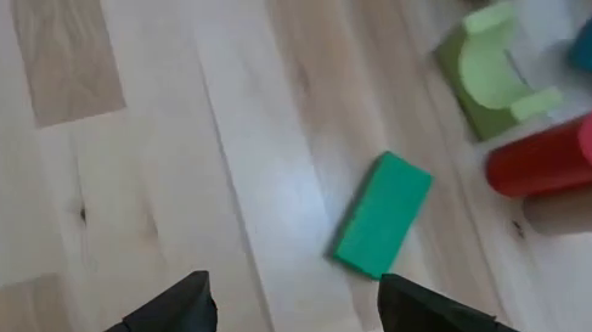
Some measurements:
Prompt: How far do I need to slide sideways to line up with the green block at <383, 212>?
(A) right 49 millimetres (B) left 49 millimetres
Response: A

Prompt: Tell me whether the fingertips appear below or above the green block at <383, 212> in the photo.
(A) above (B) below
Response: B

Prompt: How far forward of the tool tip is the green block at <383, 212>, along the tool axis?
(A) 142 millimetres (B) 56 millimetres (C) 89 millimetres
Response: C

